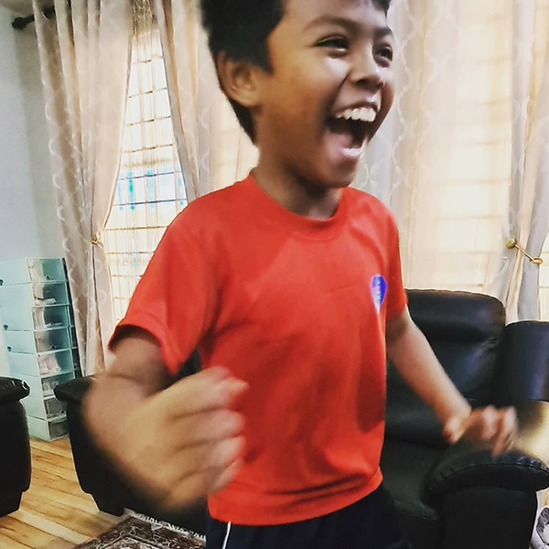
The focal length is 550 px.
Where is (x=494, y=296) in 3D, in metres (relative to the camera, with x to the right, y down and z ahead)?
(0.70, 0.07, 1.75)

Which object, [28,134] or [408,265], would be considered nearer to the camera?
[408,265]

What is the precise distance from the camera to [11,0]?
8.90ft

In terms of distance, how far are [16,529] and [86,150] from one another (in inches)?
61.9

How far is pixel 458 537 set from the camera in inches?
46.8

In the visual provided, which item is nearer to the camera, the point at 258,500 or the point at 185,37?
the point at 258,500

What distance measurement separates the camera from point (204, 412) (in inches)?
12.7

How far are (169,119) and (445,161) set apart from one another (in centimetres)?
123

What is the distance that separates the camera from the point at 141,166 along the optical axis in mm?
2541

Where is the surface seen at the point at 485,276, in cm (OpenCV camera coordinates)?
(70, 1, 181)

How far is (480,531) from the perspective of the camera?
1161mm

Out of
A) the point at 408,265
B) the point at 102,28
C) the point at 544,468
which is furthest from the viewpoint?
the point at 102,28

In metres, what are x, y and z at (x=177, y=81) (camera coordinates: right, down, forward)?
(-0.39, -0.77, 2.19)

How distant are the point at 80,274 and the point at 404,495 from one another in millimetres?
1973

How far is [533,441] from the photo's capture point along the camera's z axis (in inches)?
21.3

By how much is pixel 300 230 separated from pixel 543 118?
4.84 feet

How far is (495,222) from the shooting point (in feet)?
5.83

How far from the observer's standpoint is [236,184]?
17.3 inches

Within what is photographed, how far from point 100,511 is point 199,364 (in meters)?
1.79

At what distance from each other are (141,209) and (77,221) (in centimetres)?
38

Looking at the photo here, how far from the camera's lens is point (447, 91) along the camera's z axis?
5.80 feet

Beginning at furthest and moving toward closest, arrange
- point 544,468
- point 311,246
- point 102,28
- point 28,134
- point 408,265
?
point 28,134
point 102,28
point 408,265
point 544,468
point 311,246
